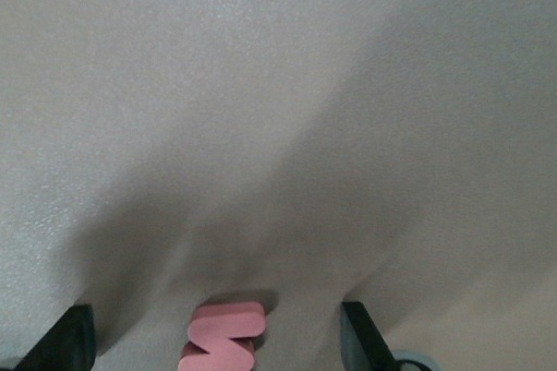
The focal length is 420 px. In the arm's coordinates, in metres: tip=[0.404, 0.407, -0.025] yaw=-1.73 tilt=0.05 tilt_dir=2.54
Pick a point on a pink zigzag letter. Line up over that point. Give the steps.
Pink zigzag letter: pixel (213, 356)
Spot straight below the gripper: (217, 309)
Gap right in the image ≈ 0.000 m
Gap up in the image ≈ -0.003 m
Image right, in the arm's axes = (cos(yaw), sin(yaw)) = (cos(-1.73), sin(-1.73)) = (-0.159, -0.987)
Image up, in the arm's axes = (-sin(yaw), cos(yaw)) = (0.987, -0.159)
Move = gap right × image right + gap up × image up = 0.000 × (-0.159, -0.987) + (-0.003) × (0.987, -0.159) = (-0.003, 0.000) m
New position = tip + move = (0.404, 0.407) + (-0.003, 0.000) = (0.401, 0.407) m
Length of the move = √((-0.003)² + 0.000²) = 0.003 m
Already lined up (within 0.02 m)? 0.003 < 0.02, so yes
